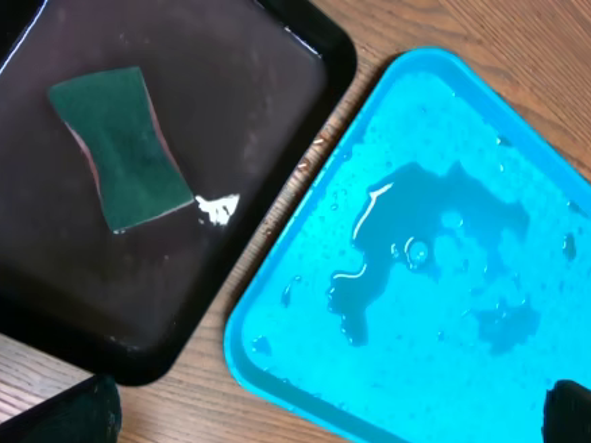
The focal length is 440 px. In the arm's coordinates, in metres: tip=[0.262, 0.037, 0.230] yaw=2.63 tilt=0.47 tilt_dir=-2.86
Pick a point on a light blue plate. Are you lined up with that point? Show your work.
Light blue plate: at (460, 284)
Going straight down, the gripper lands at: (221, 250)
Offset right in the image ≈ 0.205 m
Offset up in the image ≈ -0.038 m
Image right, in the arm's axes = (cos(yaw), sin(yaw)) = (cos(2.63), sin(2.63)) = (-0.872, 0.490)
Image up, in the arm's axes = (-sin(yaw), cos(yaw)) = (-0.490, -0.872)
Move = offset right · image right + offset up · image up = 0.205 · (-0.872, 0.490) + (-0.038) · (-0.490, -0.872) = (-0.160, 0.134) m
Goal = tip + move = (0.262, 0.037) + (-0.160, 0.134) = (0.102, 0.171) m
Distance to move = √((-0.160)² + 0.134²) = 0.209 m
Lined up (within 0.02 m)? 0.209 ≥ 0.02, so no
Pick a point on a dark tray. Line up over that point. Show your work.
Dark tray: at (14, 257)
Going straight down, the gripper lands at: (221, 250)
Offset right in the image ≈ -0.129 m
Offset up in the image ≈ 0.001 m
Image right, in the arm's axes = (cos(yaw), sin(yaw)) = (cos(2.63), sin(2.63)) = (-0.872, 0.490)
Image up, in the arm's axes = (-sin(yaw), cos(yaw)) = (-0.490, -0.872)
Move = offset right · image right + offset up · image up = -0.129 · (-0.872, 0.490) + 0.001 · (-0.490, -0.872) = (0.112, -0.064) m
Goal = tip + move = (0.262, 0.037) + (0.112, -0.064) = (0.374, -0.027) m
Distance to move = √(0.112² + (-0.064)²) = 0.129 m
Lined up before the move (within 0.02 m)? 0.129 ≥ 0.02, so no
